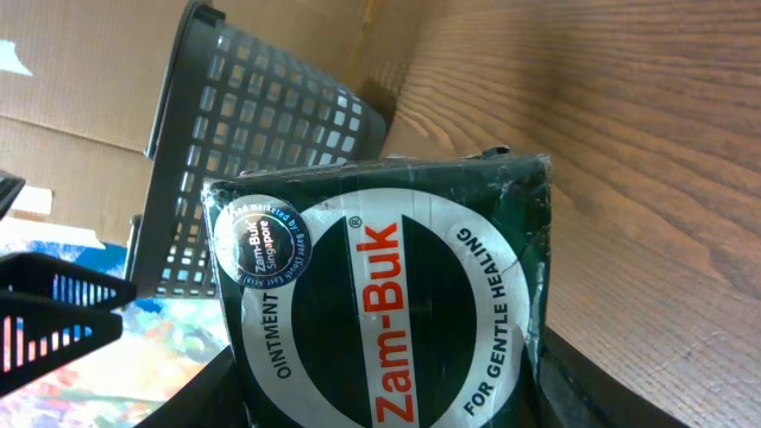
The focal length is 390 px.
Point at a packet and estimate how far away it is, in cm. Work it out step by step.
Position in the image: (382, 257)
Edge pixels: (220, 294), (546, 290)
Apparent size = sqrt((546 - 220)**2 + (294 - 290)**2) = 326 px
Actual size ~ 6.1 cm
Distance = focal length * actual size / apparent size = 390 * 6.1 / 326 = 7.3 cm
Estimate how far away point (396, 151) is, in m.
0.503
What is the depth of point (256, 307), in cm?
7.1
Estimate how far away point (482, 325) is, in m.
0.073
